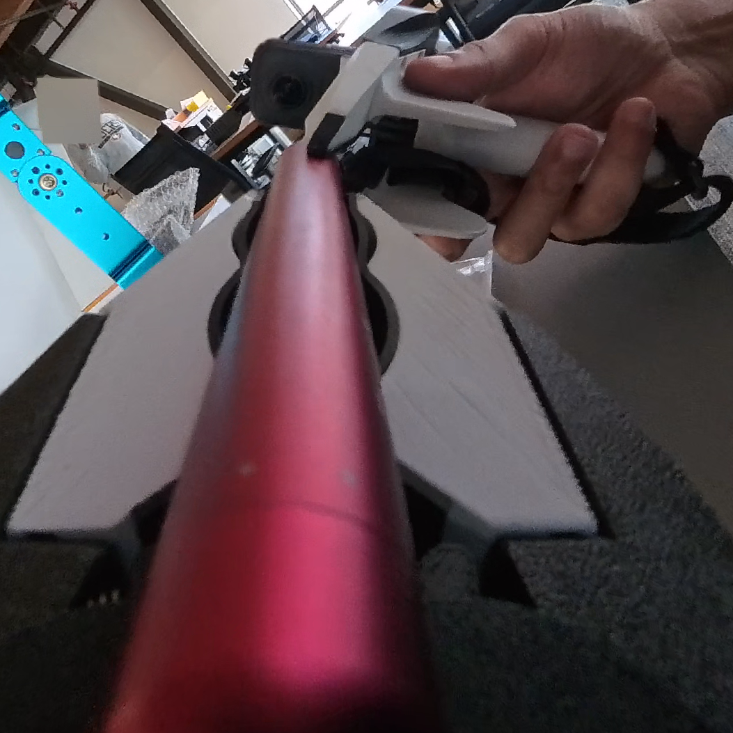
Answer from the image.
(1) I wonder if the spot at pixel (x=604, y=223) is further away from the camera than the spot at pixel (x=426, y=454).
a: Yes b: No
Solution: a
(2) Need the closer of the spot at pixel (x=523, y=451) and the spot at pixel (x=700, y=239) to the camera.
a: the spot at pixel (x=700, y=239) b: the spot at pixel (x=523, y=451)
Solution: b
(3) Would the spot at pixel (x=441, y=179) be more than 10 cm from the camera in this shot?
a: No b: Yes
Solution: b
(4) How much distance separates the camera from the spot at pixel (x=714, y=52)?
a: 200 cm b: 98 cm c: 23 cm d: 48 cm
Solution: c
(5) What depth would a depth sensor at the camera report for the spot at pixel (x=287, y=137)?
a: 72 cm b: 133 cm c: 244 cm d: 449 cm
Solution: c
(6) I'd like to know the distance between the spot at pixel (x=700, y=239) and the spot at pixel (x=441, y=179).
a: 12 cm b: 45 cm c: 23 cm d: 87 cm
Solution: a
